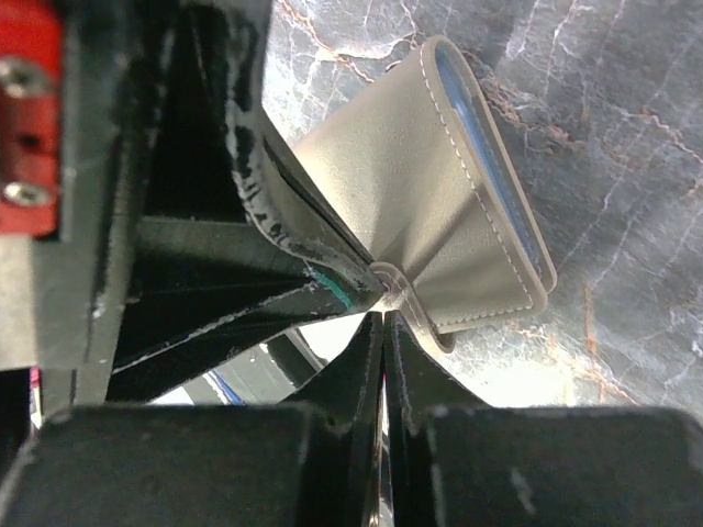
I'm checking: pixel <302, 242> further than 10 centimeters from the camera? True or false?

false

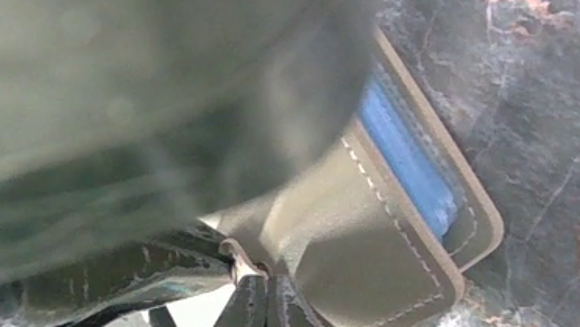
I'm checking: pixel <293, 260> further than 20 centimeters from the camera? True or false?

false

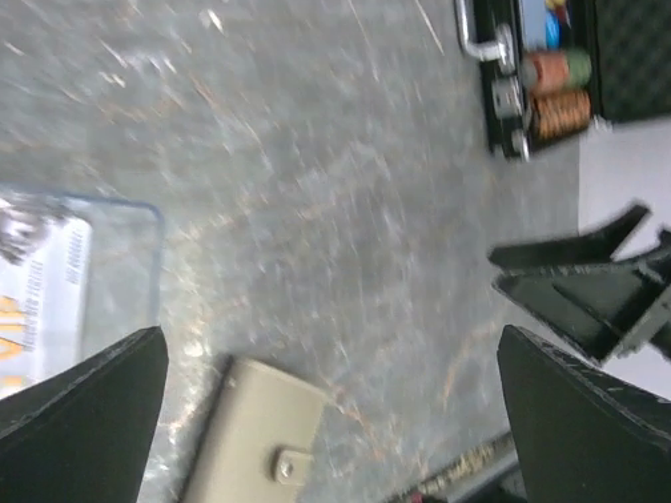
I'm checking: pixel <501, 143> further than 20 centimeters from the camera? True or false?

true

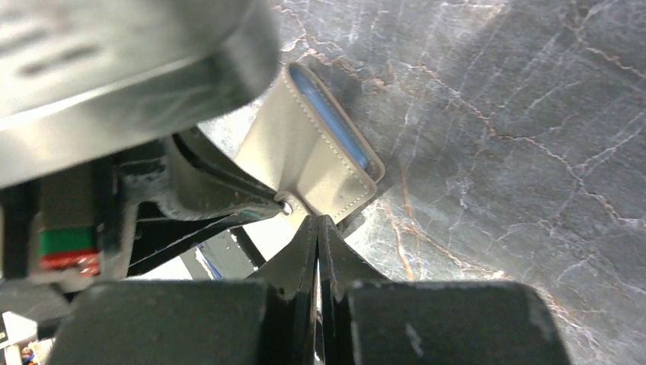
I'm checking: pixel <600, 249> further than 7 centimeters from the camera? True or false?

true

